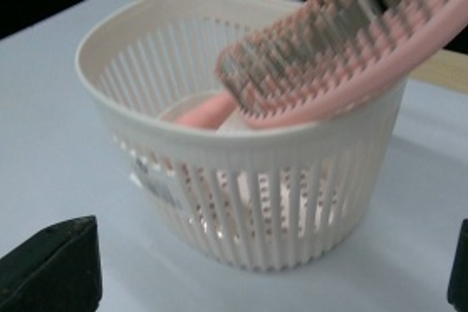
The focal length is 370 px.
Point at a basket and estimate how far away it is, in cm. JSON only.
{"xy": [259, 195], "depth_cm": 15.1}
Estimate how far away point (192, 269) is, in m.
0.208
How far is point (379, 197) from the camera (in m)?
0.225
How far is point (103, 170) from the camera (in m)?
0.274
